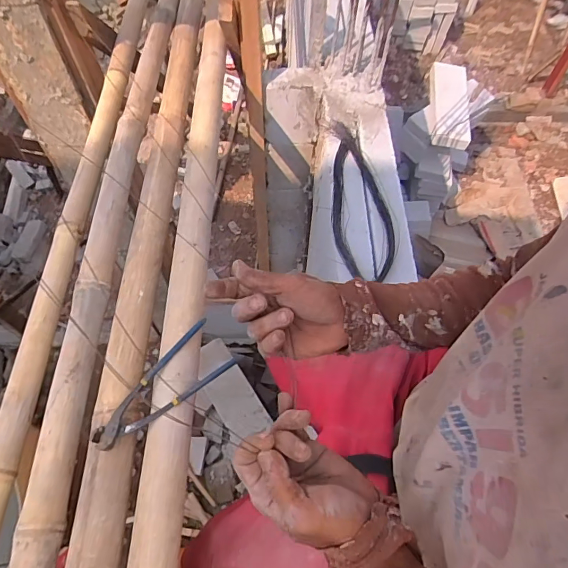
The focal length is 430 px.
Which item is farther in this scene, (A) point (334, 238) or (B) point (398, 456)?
(A) point (334, 238)

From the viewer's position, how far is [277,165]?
1.392m

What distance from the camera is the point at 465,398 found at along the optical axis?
0.337m

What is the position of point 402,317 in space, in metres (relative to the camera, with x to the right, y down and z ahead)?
(0.115, 0.032, 0.412)

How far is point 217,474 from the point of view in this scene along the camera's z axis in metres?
2.572

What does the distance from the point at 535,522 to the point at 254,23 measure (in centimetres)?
108.3

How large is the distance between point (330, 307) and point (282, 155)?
3.487 ft

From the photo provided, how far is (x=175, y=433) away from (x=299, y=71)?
957 millimetres

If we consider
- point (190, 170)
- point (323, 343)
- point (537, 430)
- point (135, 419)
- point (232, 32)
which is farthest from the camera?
point (232, 32)

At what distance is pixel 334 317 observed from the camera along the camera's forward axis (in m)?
0.385

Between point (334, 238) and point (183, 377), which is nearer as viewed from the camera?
point (183, 377)

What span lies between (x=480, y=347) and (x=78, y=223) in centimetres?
74.6

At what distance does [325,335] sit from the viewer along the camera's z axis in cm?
39.2

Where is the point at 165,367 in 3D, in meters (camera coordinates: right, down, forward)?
(-0.174, 0.123, 0.626)

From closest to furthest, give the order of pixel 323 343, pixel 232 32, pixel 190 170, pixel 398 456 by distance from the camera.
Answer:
pixel 323 343, pixel 398 456, pixel 190 170, pixel 232 32

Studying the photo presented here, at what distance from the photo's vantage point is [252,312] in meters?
0.379

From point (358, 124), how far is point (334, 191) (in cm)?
21.9

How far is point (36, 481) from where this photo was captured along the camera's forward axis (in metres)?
0.568

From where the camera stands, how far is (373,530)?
0.317 metres

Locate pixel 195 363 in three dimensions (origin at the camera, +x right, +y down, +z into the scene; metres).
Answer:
(-0.133, 0.119, 0.641)

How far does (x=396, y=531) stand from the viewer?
0.323m

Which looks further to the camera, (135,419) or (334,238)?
(334,238)

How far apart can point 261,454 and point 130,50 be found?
111.0 cm
